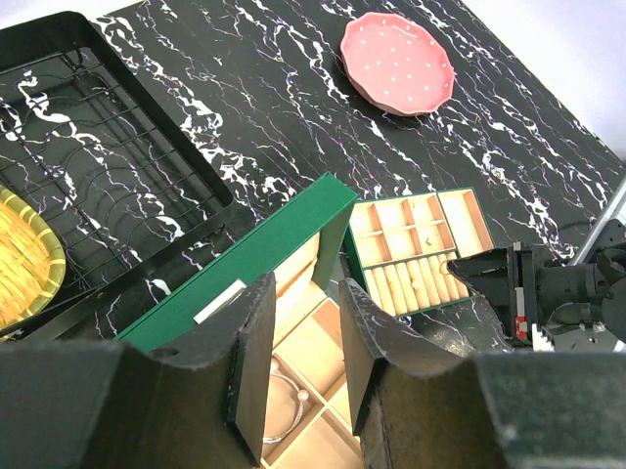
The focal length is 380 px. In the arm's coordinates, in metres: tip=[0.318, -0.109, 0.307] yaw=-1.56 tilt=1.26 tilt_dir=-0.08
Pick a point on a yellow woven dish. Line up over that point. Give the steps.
Yellow woven dish: at (31, 251)
Going straight down, the gripper lands at: (237, 353)
Offset right in the image ≈ -0.200 m
Offset up in the image ≈ 0.078 m
Image right, in the arm's axes = (cos(yaw), sin(yaw)) = (cos(-1.56), sin(-1.56)) = (0.011, -1.000)
Image up, in the arm's axes = (-sin(yaw), cos(yaw)) = (1.000, 0.011)
Move = offset right × image right + offset up × image up = -0.200 × (0.011, -1.000) + 0.078 × (1.000, 0.011) = (0.076, 0.201) m
Target = tip + move = (0.318, -0.109) + (0.076, 0.201) = (0.394, 0.092) m
Length of the move = √(0.076² + 0.201²) = 0.215 m
Lined up to begin with (within 0.02 m)? 0.215 ≥ 0.02, so no
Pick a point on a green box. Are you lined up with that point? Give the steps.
Green box: at (320, 209)
Going straight down, the gripper lands at: (237, 353)
Offset right in the image ≈ 0.027 m
Offset up in the image ≈ 0.073 m
Image right, in the arm's axes = (cos(yaw), sin(yaw)) = (cos(-1.56), sin(-1.56)) = (0.011, -1.000)
Image up, in the arm's axes = (-sin(yaw), cos(yaw)) = (1.000, 0.011)
Move = offset right × image right + offset up × image up = 0.027 × (0.011, -1.000) + 0.073 × (1.000, 0.011) = (0.073, -0.026) m
Target = tip + move = (0.318, -0.109) + (0.073, -0.026) = (0.391, -0.135) m
Length of the move = √(0.073² + (-0.026)²) = 0.077 m
Lined up (within 0.02 m)? 0.077 ≥ 0.02, so no
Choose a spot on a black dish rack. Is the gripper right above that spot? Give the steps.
Black dish rack: at (127, 192)
Going straight down, the gripper lands at: (237, 353)
Offset right in the image ≈ -0.140 m
Offset up in the image ≈ 0.171 m
Image right, in the arm's axes = (cos(yaw), sin(yaw)) = (cos(-1.56), sin(-1.56)) = (0.011, -1.000)
Image up, in the arm's axes = (-sin(yaw), cos(yaw)) = (1.000, 0.011)
Move = offset right × image right + offset up × image up = -0.140 × (0.011, -1.000) + 0.171 × (1.000, 0.011) = (0.169, 0.142) m
Target = tip + move = (0.318, -0.109) + (0.169, 0.142) = (0.487, 0.033) m
Length of the move = √(0.169² + 0.142²) = 0.221 m
Lined up (within 0.02 m)? 0.221 ≥ 0.02, so no
